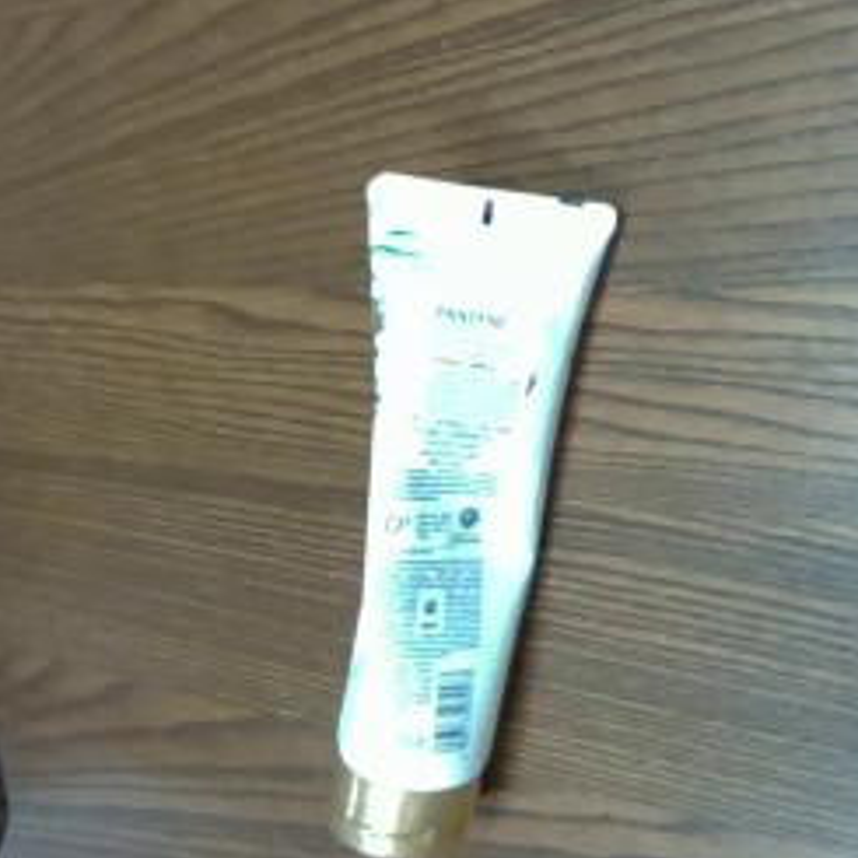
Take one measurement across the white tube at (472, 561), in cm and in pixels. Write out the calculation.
True size ≈ 20.7 cm
Edge pixels: (457, 839), (492, 192)
Size in pixels = √((492 − 457)² + (839 − 192)²) = 648 px
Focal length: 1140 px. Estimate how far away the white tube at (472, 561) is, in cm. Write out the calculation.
Distance = focal length × true size / size in pixels = 1140 × 20.7 / 648 = 36.4 cm
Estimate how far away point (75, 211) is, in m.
0.491
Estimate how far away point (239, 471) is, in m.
0.445
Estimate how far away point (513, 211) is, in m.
0.357
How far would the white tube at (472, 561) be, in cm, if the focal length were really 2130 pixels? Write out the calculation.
Distance = focal length × true size / size in pixels = 2130 × 20.7 / 648 = 68.0 cm
